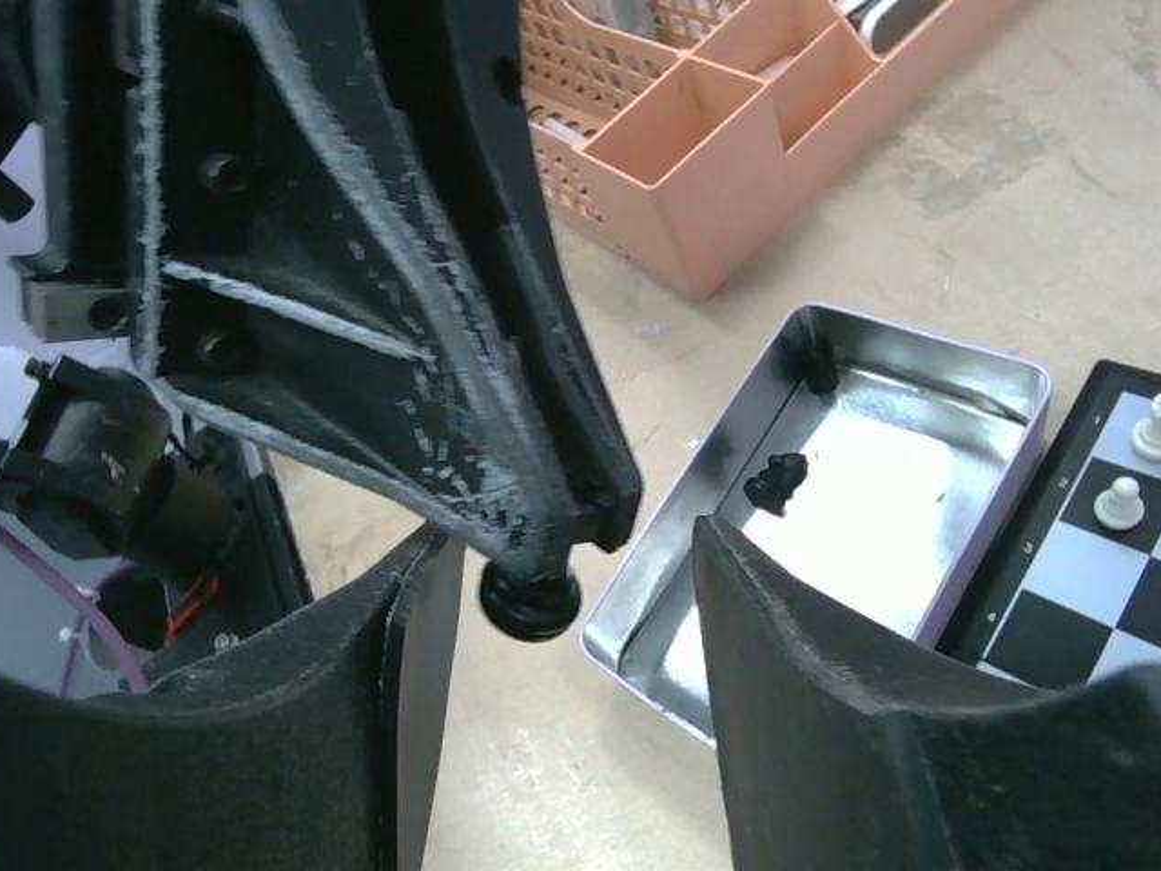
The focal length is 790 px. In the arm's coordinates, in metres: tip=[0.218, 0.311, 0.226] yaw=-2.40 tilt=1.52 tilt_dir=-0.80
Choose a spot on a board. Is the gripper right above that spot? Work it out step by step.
Board: at (1091, 599)
Spot straight below the gripper: (575, 528)
Error right in the picture ~ 0.120 m
Error up in the picture ~ 0.046 m (as if seen from straight overhead; perspective puts the point's pixel below the landing spot)
Picture right, in the arm's axes = (cos(yaw), sin(yaw)) = (cos(-2.40), sin(-2.40)) = (-0.737, -0.675)
Picture up, in the arm's axes = (-sin(yaw), cos(yaw)) = (0.675, -0.737)
Move = error right * picture right + error up * picture up = 0.120 * (-0.737, -0.675) + 0.046 * (0.675, -0.737) = (-0.057, -0.115) m
Target = tip + move = (0.218, 0.311) + (-0.057, -0.115) = (0.161, 0.196) m
Length of the move = sqrt((-0.057)**2 + (-0.115)**2) = 0.128 m
Lined up (within 0.02 m)? 0.128 >= 0.02, so no
